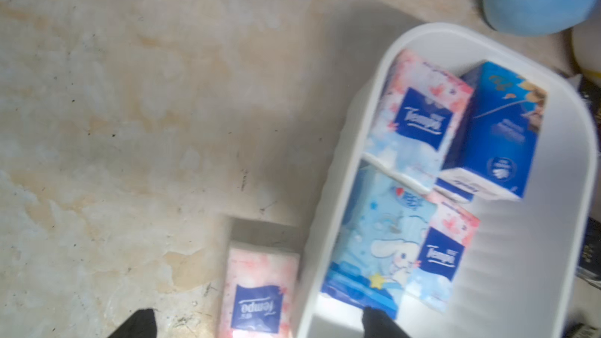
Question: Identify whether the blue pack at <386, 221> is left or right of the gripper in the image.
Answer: right

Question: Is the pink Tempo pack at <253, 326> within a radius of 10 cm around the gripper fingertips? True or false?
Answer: True.

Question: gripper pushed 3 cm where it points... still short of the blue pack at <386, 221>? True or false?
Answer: True.

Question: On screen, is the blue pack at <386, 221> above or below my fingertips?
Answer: Above.

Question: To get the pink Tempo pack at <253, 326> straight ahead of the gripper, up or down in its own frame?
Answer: Down.

